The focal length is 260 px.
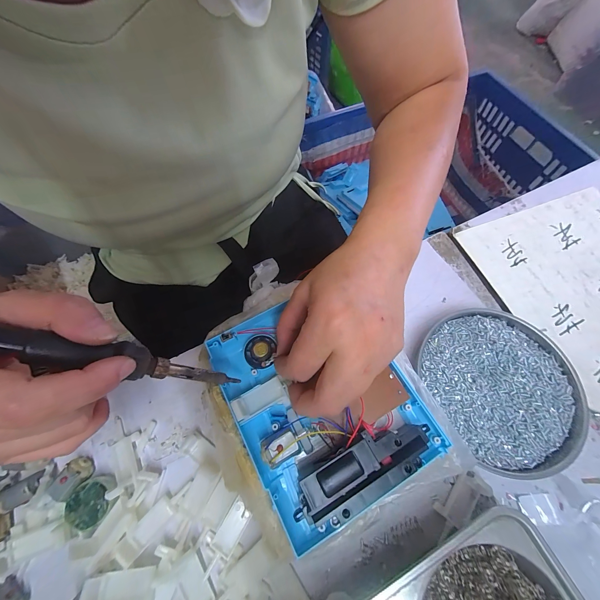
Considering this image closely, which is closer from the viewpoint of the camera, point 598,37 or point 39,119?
point 39,119

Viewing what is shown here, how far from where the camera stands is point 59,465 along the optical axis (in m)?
0.22

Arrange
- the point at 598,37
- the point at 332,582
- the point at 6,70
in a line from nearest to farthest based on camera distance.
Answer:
1. the point at 6,70
2. the point at 332,582
3. the point at 598,37

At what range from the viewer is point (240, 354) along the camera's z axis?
0.23 meters

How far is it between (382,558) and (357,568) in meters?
0.02

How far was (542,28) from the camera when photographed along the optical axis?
1695 mm

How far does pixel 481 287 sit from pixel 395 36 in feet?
0.81

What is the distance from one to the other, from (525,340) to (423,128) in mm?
219

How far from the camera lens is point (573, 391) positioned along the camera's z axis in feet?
0.74

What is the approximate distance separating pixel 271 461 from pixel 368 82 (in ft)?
1.09

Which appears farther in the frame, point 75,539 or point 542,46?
point 542,46

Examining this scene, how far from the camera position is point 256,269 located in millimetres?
244

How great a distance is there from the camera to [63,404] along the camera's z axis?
11.4 centimetres

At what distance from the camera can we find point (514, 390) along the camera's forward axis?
23.2cm

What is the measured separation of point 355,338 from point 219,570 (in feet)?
0.67

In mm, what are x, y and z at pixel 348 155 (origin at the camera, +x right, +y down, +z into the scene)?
(177, -531, 964)

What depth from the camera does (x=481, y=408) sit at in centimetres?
22.7

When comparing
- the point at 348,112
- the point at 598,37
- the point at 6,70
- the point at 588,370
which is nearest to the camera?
the point at 6,70

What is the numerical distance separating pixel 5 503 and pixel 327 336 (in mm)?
276

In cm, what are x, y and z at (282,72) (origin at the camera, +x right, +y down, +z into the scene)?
(-1.3, -16.2, 18.8)

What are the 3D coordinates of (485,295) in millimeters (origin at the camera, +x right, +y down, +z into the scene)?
(204, -5, 290)

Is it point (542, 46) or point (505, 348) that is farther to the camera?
point (542, 46)

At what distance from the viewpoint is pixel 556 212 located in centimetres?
32.7
